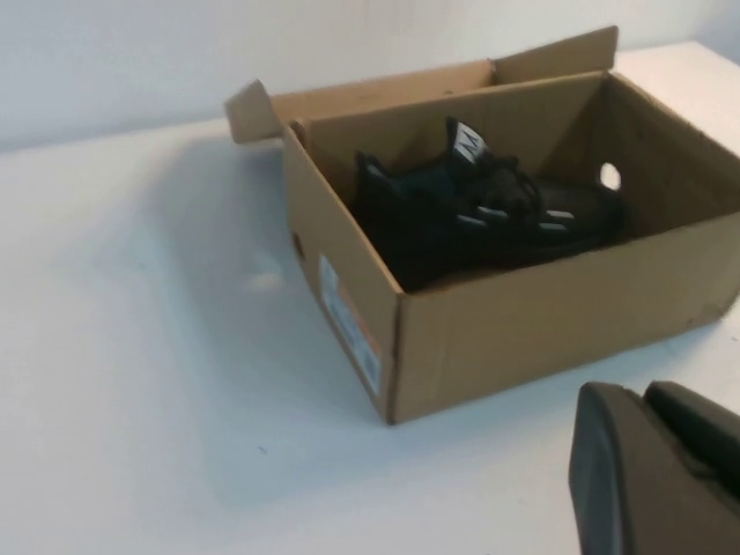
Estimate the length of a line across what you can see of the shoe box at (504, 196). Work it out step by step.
True span: about 33.8 cm
Endpoints: (300, 262), (701, 133)
Apparent span = sqrt((701 - 300)^2 + (262 - 133)^2) = 421 px
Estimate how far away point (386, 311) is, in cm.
42.9
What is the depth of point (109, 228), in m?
0.644
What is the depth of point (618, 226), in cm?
63.7
